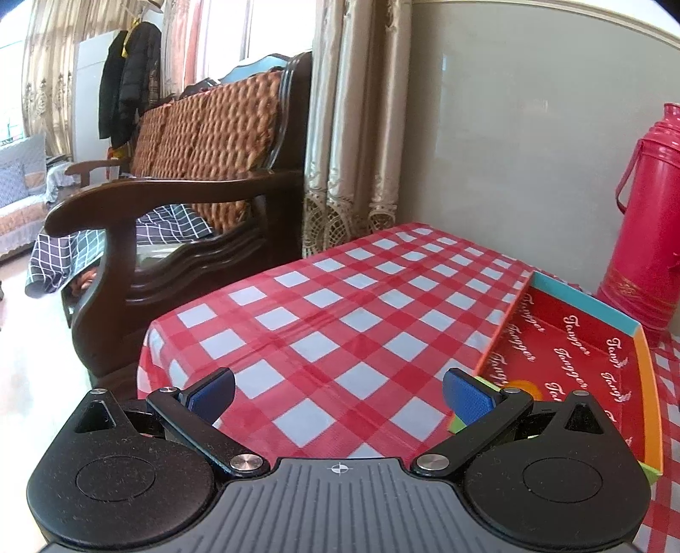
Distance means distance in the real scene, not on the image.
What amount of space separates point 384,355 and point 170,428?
9.21 inches

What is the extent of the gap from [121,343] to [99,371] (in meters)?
0.09

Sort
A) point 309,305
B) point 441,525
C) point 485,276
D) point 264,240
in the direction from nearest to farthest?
point 441,525, point 309,305, point 485,276, point 264,240

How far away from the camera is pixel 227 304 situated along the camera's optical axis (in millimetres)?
337

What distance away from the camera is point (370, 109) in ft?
1.93

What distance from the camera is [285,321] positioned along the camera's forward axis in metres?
0.32

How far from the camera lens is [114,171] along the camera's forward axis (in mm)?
1677

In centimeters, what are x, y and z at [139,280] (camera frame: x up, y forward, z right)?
(2.9, 57.0, -42.0)

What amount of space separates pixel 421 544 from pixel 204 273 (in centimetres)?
71.3

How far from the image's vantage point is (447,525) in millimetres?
42

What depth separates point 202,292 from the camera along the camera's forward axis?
26.74 inches

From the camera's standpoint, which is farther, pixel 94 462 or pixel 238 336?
pixel 238 336

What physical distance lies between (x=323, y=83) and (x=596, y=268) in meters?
0.67

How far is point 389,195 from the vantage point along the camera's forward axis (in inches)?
26.52

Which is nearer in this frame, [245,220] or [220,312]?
[220,312]

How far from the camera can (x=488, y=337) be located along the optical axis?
0.32m

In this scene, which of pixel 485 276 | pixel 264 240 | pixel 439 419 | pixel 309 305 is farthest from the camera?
pixel 264 240

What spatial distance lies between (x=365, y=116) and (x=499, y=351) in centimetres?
53.2

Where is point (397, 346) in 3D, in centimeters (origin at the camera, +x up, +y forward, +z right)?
(-5.0, 30.0, 5.5)

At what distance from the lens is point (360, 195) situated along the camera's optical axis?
2.210 feet

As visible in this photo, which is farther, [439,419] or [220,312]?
[220,312]

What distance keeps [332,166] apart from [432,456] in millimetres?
641

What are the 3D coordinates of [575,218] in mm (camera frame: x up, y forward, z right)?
(143, 466, 443)
